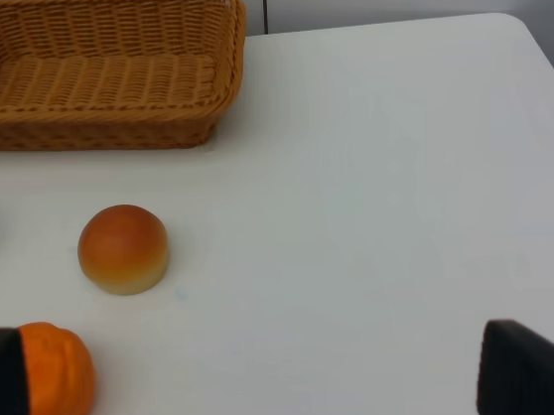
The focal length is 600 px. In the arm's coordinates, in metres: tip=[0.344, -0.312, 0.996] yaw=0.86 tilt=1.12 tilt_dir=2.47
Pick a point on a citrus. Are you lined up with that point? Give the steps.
Citrus: at (61, 382)
Going straight down, the gripper lands: below the picture
Gap right in the picture ≈ -0.110 m
Gap up in the picture ≈ 0.095 m
Picture right, in the arm's axes = (cos(yaw), sin(yaw)) = (cos(0.86), sin(0.86)) = (0.652, 0.758)
Picture up, in the arm's axes = (-sin(yaw), cos(yaw)) = (-0.758, 0.652)
Move = gap right * picture right + gap up * picture up = -0.110 * (0.652, 0.758) + 0.095 * (-0.758, 0.652) = (-0.144, -0.021) m
New position = tip + move = (0.344, -0.312) + (-0.144, -0.021) = (0.200, -0.333) m
Length of the move = sqrt((-0.144)^2 + (-0.021)^2) = 0.146 m
Lined up (within 0.02 m)? 0.146 >= 0.02, so no
